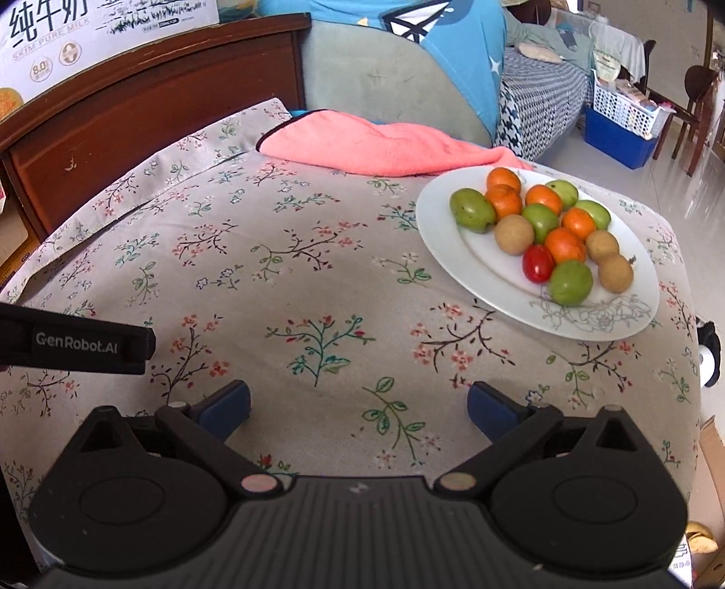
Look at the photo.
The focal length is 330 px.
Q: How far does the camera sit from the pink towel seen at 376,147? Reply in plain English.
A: Around 30.4 cm.
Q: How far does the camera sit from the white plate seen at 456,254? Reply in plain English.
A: Around 20.6 cm.
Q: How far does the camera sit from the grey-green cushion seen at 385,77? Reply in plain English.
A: Around 39.4 cm.
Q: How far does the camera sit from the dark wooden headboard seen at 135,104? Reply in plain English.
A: Around 27.9 cm.
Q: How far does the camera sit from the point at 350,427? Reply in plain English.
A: Around 14.6 cm.
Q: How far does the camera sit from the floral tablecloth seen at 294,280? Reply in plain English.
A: Around 21.0 cm.
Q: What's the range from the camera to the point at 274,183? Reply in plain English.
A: Maybe 30.2 cm.
